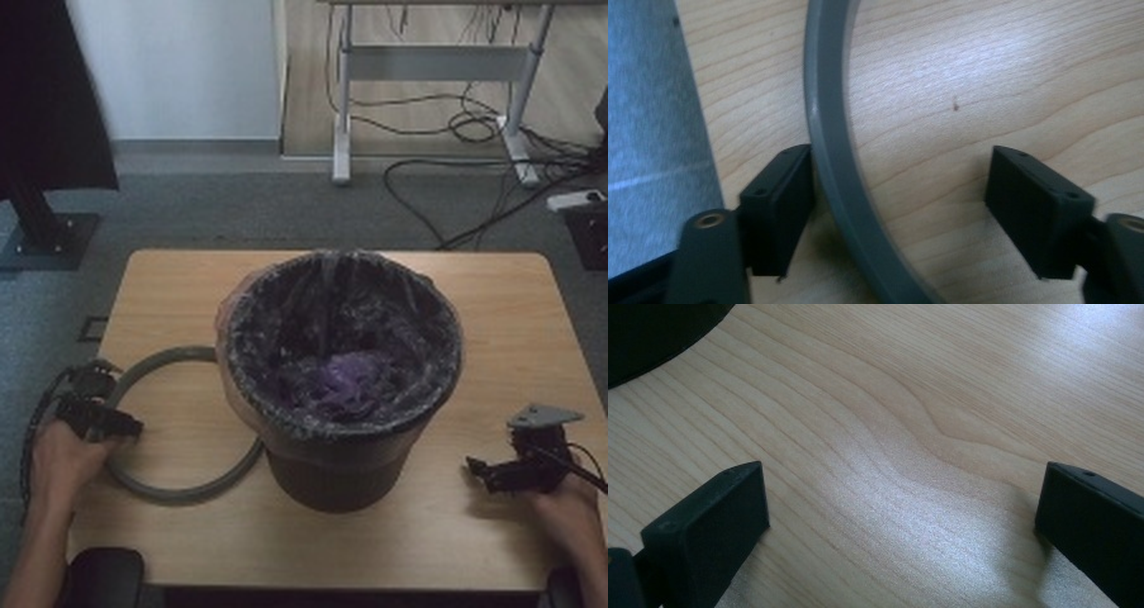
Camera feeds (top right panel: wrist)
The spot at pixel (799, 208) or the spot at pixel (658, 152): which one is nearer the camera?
The spot at pixel (799, 208).

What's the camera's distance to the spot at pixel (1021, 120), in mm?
108mm.

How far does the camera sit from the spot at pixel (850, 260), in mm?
106mm.

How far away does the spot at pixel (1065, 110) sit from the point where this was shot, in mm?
108mm.

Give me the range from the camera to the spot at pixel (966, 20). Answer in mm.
109mm.

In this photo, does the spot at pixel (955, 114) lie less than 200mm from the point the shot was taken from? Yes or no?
Yes.

